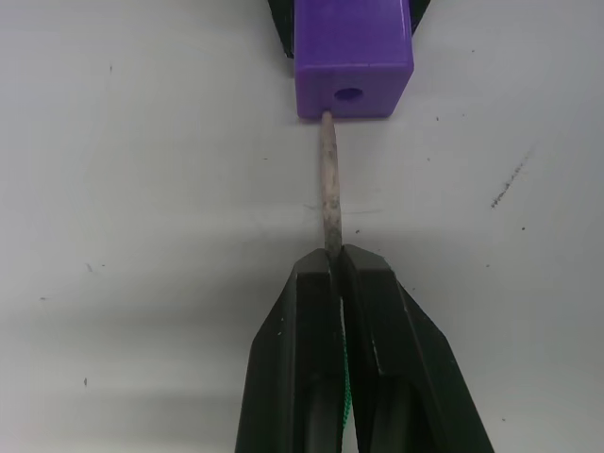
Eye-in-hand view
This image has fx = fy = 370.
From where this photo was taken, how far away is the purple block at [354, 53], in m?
0.089 m.
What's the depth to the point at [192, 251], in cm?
11.1 cm.
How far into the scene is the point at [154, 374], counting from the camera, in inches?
4.1 in.
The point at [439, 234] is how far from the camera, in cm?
10.5 cm.
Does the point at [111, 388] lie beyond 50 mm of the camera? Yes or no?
Yes.
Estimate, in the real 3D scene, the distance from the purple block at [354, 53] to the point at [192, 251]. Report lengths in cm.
7.0 cm.
